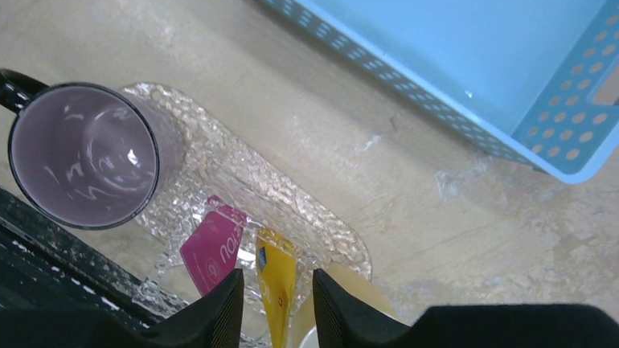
Input: What's the distance between the gripper's fingertips and the light-blue basket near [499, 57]?
Output: 28.0 cm
